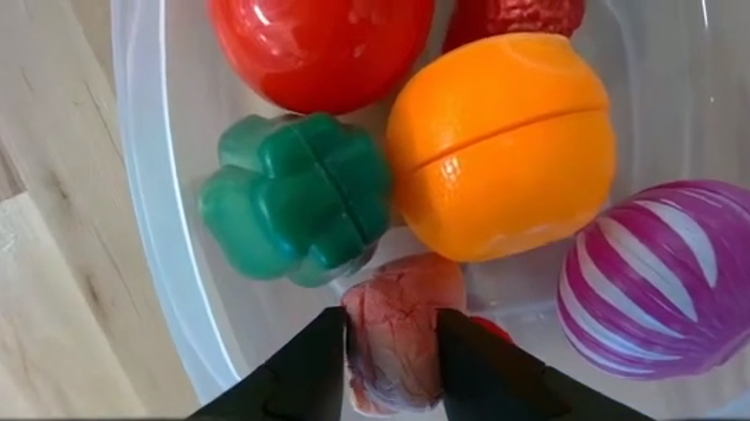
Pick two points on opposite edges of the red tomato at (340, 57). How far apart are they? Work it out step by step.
True size ≈ 4.4 cm
Edges: (226, 57), (417, 57)
Size in pixels = 417 - 226 = 191 px
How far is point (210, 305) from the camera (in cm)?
15.9
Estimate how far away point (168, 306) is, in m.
0.16
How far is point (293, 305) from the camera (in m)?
0.16
